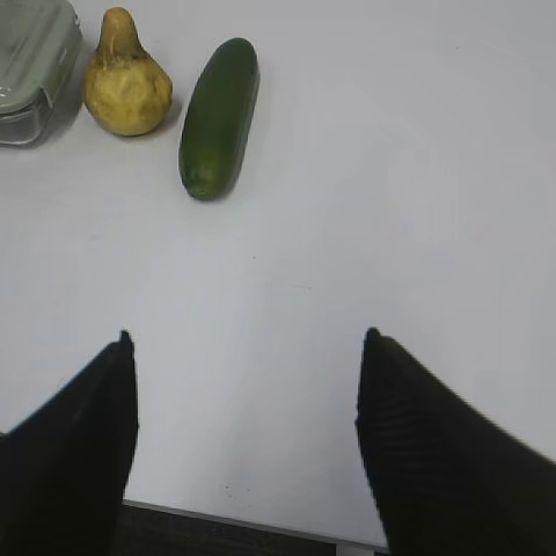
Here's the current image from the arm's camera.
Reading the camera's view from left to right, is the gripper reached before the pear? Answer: no
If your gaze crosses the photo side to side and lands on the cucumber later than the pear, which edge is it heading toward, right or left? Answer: right
